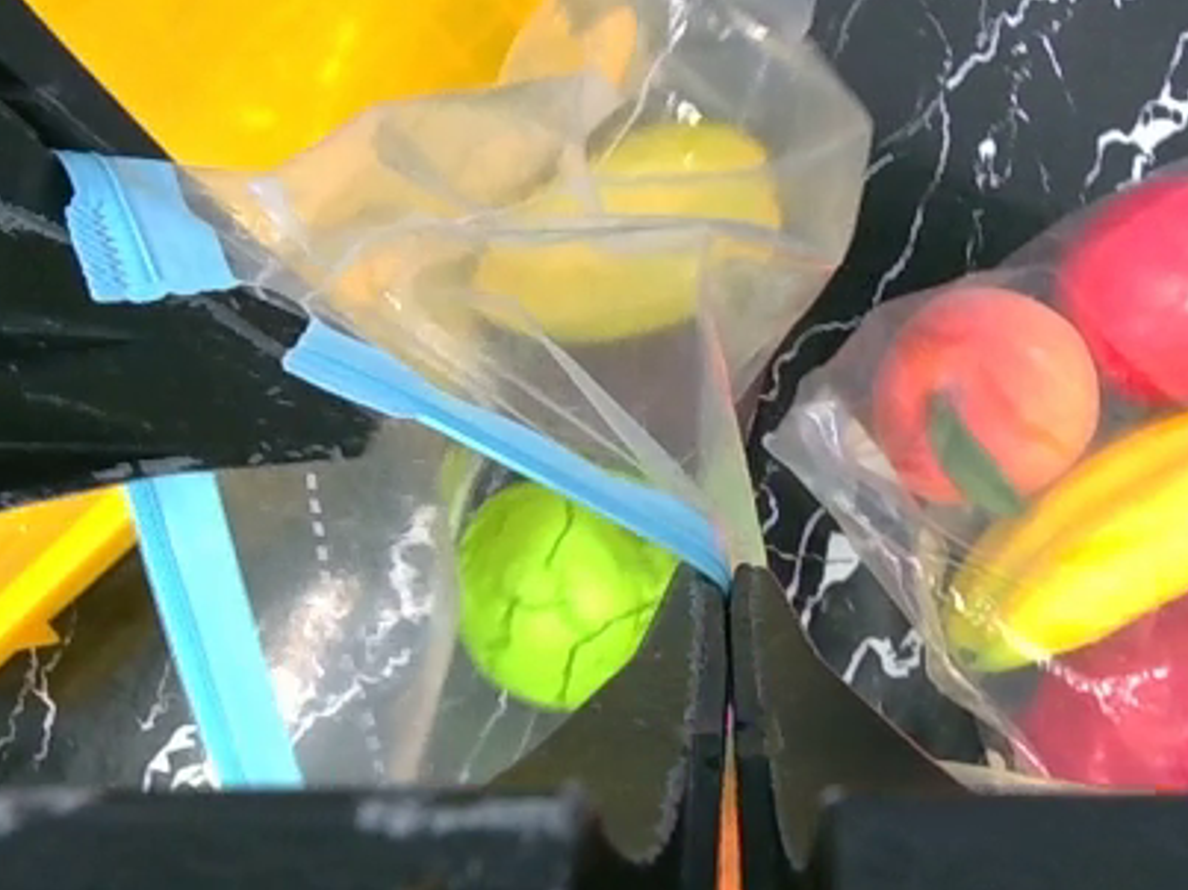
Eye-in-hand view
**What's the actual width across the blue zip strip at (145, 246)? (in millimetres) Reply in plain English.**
The physical width of the blue zip strip at (145, 246) comes out to 13 mm.

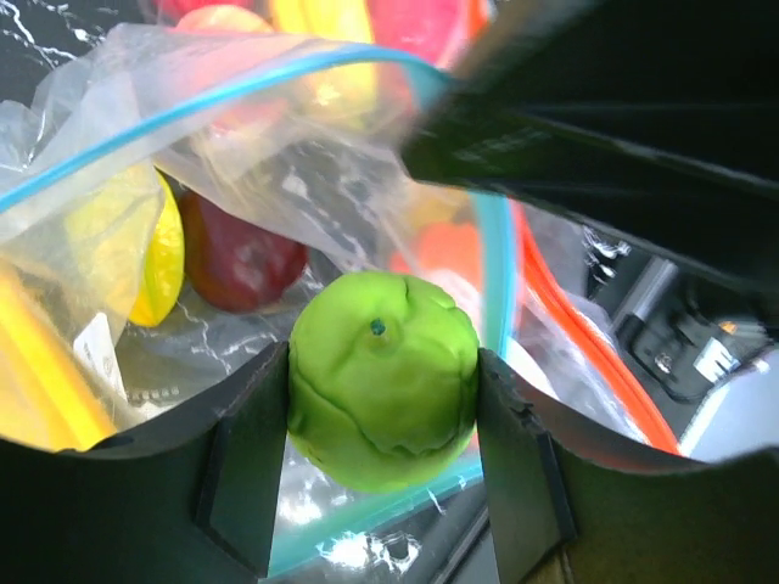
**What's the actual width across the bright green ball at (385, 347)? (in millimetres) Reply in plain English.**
The physical width of the bright green ball at (385, 347) comes out to 47 mm.

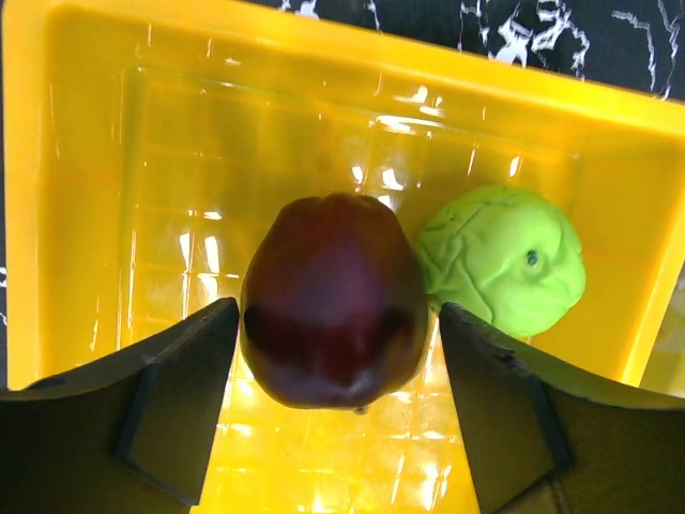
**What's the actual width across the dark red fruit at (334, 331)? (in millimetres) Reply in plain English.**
The physical width of the dark red fruit at (334, 331) comes out to 67 mm.

